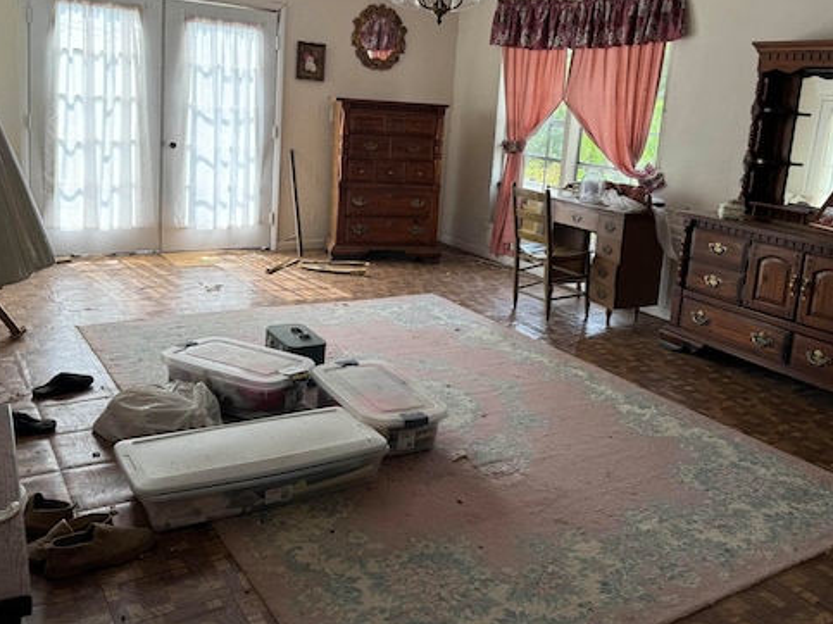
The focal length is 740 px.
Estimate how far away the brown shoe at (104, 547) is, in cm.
202.5
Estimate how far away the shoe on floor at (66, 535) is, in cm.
207.8
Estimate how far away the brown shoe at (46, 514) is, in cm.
215.8
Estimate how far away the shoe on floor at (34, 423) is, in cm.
270.5
